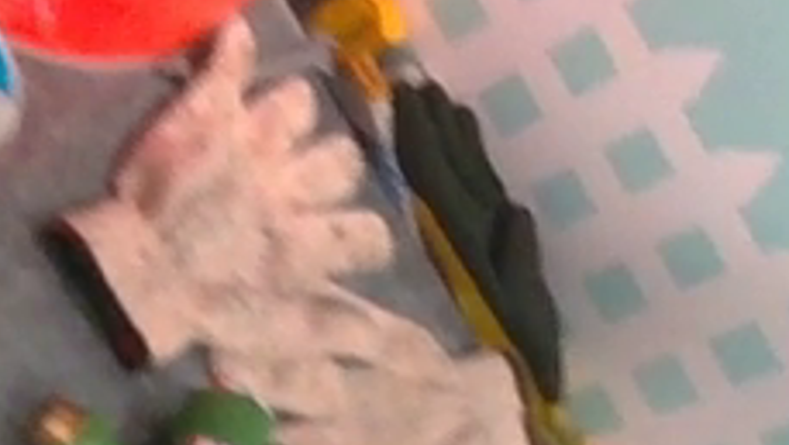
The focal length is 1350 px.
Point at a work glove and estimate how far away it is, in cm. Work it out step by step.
Position in the image: (225, 232)
Opposite edges: (132, 147), (348, 351)
Apparent size = sqrt((348 - 132)**2 + (351 - 147)**2) = 297 px
Real size ~ 13.5 cm
Depth = focal length * real size / apparent size = 1350 * 13.5 / 297 = 61.4 cm
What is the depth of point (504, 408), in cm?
71.2
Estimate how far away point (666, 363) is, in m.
0.804
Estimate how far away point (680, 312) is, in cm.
78.5
